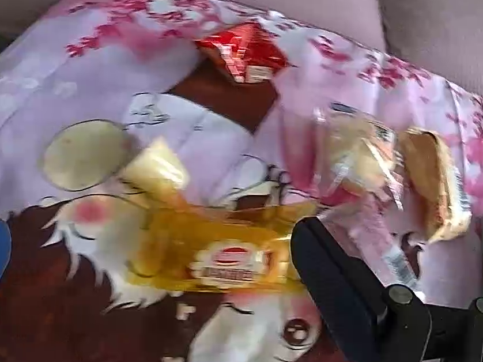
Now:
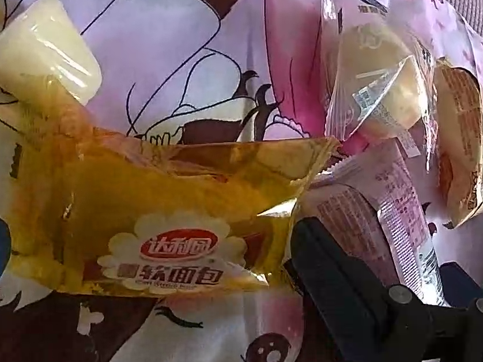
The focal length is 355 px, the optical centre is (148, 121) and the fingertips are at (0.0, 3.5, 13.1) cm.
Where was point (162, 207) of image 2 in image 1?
[224, 239]
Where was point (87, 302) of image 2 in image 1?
[182, 299]
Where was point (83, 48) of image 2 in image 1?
[178, 162]
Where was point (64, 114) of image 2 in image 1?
[172, 198]
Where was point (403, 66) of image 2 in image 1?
[360, 146]
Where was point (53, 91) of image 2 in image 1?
[165, 187]
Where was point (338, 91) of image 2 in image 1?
[323, 168]
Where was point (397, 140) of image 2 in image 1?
[372, 192]
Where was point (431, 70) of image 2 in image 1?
[390, 142]
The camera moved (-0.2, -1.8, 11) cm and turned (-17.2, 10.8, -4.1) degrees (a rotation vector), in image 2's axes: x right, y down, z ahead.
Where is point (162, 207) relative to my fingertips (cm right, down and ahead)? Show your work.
Same point in image 1: (224, 239)
Lens distortion: too large to triangulate
Estimated depth ~ 9.7 cm
Right of the camera = (x - centre x) * depth / focal length = (162 - 148) * 9.7 / 355 = 0.4 cm
Down from the camera = (y - centre y) * depth / focal length = (207 - 121) * 9.7 / 355 = 2.3 cm
Offset = (right, down, depth) - fingertips = (0.4, 2.3, 9.7) - (0.0, 3.5, 13.1) = (0.4, -1.2, -3.4) cm
Between the fingers? no
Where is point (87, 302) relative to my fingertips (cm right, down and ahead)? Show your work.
Same point in image 1: (182, 299)
Lens distortion: too large to triangulate
Estimated depth ~ 11.6 cm
Right of the camera ~ -2.2 cm
Down from the camera ~ 6.6 cm
Offset = (right, down, depth) - fingertips = (-2.2, 6.6, 11.6) - (0.0, 3.5, 13.1) = (-2.2, 3.1, -1.5) cm
Between the fingers? no
